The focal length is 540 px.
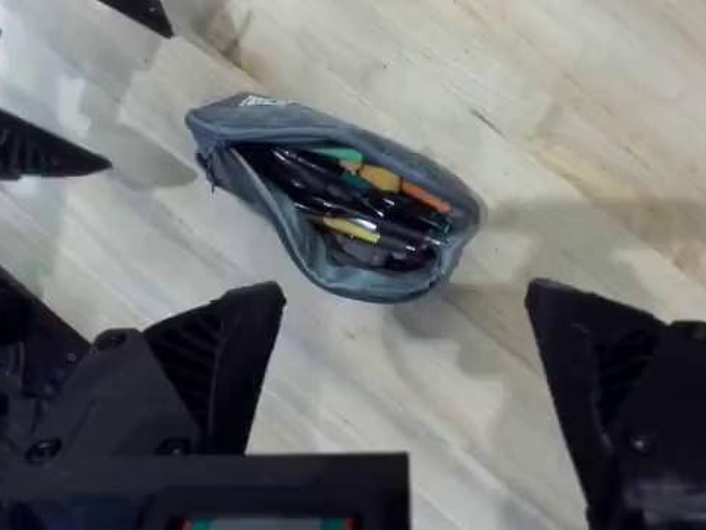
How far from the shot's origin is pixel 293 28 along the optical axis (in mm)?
453

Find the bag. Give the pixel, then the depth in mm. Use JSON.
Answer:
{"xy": [336, 200], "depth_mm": 426}

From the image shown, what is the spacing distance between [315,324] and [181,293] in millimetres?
127

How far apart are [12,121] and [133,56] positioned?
16.2cm

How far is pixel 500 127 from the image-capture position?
1.375 ft

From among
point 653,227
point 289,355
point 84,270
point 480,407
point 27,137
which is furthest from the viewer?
point 84,270

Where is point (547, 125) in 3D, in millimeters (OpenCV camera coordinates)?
(153, -109, 410)

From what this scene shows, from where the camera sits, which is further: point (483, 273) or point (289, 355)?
point (289, 355)

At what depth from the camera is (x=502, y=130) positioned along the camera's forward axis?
16.50 inches

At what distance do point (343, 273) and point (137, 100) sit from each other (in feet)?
0.857

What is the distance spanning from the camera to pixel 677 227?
394 millimetres

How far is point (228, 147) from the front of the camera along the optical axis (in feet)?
1.247

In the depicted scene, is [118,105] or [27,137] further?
[118,105]

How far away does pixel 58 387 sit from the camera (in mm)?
529

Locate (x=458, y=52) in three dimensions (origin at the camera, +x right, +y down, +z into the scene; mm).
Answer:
(84, -170, 422)

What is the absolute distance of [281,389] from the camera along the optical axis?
48.7 centimetres

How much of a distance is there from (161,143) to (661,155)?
16.44 inches

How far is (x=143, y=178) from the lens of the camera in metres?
0.500
